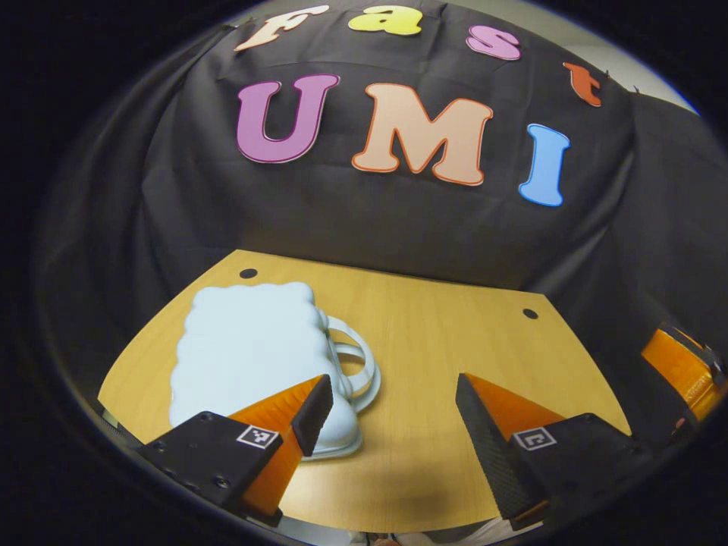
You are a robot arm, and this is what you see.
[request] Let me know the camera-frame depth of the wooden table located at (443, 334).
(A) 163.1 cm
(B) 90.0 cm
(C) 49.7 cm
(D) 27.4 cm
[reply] (C) 49.7 cm
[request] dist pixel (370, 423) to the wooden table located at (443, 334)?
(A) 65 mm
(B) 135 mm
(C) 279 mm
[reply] (C) 279 mm
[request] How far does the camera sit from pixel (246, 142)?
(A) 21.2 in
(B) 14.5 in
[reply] (A) 21.2 in
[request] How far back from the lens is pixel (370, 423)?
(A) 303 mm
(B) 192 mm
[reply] (A) 303 mm
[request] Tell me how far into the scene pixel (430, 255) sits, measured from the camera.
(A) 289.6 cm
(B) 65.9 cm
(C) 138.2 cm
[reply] (B) 65.9 cm
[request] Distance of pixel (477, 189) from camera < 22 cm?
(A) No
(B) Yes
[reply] (A) No
